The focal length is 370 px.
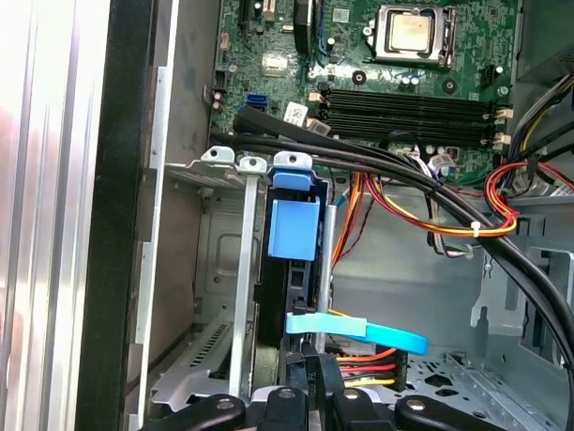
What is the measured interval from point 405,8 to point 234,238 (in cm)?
23.9

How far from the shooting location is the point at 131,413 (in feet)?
0.525

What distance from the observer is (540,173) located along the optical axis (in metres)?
0.283

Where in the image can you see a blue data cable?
[356,330]

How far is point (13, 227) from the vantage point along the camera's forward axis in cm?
33.8

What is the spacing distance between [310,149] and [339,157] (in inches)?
0.75

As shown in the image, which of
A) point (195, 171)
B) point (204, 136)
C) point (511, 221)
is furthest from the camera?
point (204, 136)

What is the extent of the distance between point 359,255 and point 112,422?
0.741 ft

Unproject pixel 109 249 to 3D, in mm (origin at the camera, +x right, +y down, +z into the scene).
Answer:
(-74, 14, 154)

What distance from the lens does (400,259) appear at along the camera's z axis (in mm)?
324

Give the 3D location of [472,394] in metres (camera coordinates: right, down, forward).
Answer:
(0.128, 0.124, 0.251)

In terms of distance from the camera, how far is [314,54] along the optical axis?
31.0cm

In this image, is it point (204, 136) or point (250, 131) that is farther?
point (204, 136)

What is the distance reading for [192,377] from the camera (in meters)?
0.200

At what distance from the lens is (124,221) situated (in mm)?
155

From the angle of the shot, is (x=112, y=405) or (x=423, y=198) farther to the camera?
(x=423, y=198)

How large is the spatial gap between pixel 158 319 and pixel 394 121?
23.0 centimetres

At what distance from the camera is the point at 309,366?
0.470 feet
